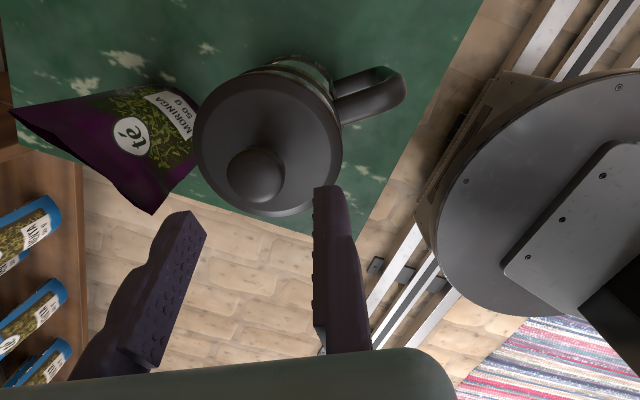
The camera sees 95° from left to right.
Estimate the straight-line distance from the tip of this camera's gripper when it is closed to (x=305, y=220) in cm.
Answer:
31.9

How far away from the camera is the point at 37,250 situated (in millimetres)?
648

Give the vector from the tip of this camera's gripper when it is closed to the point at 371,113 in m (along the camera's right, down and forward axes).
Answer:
(0.039, -0.064, 0.094)

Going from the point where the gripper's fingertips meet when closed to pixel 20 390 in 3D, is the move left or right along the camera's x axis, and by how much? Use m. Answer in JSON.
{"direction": "left", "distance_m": 0.063}

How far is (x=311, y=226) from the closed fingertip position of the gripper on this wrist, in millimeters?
324

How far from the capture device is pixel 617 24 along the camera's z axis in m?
0.52

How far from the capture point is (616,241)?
1.492ft

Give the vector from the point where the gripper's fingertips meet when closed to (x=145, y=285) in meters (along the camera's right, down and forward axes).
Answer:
(-0.054, 0.026, -0.024)

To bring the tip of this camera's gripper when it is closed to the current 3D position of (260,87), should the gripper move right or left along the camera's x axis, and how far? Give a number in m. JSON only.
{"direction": "left", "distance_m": 0.032}

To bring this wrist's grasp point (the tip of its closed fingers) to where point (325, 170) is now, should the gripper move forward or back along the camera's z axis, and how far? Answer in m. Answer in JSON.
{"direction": "forward", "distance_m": 0.072}

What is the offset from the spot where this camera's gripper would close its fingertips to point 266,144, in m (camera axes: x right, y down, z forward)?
(-0.031, -0.035, 0.063)

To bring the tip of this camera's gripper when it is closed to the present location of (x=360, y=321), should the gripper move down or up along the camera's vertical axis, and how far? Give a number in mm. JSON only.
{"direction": "down", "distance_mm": 28}

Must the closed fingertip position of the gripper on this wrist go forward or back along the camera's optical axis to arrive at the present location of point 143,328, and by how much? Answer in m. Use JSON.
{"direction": "back", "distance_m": 0.032}

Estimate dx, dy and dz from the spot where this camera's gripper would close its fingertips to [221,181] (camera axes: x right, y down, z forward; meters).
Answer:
(-0.064, -0.013, 0.078)

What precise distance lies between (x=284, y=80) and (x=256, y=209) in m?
0.09

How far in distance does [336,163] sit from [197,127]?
0.294ft

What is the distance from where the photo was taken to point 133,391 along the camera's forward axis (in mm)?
57

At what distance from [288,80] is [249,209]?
0.09m

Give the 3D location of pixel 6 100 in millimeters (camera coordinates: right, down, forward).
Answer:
(-532, -169, 499)

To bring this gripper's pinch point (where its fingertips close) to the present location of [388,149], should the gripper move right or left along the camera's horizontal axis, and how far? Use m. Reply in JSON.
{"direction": "right", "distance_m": 0.090}
